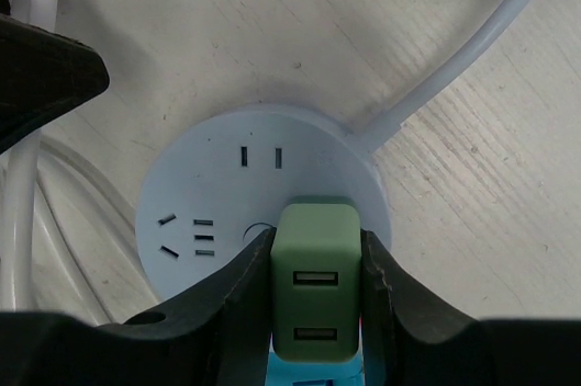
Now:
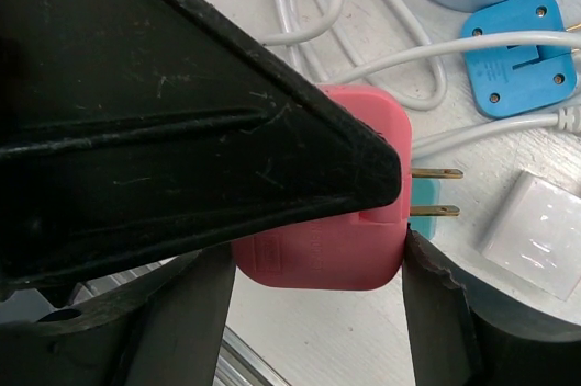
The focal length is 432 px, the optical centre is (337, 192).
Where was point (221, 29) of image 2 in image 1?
moved
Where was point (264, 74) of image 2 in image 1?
moved
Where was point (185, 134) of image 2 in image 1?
out of view
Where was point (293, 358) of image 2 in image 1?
out of view
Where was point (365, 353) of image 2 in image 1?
out of view
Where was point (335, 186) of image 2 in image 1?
moved
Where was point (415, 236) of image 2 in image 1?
on the gripper
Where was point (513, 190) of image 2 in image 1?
out of view
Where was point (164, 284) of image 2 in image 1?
on the gripper
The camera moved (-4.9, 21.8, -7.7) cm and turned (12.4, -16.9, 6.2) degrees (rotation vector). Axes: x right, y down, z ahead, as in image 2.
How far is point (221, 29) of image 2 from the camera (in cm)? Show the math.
Same point in image 1: it moved, so can't triangulate
Depth by eye ≈ 8.0 cm
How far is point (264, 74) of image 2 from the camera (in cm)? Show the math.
Same point in image 1: it moved, so can't triangulate
Depth by eye ≈ 8.6 cm
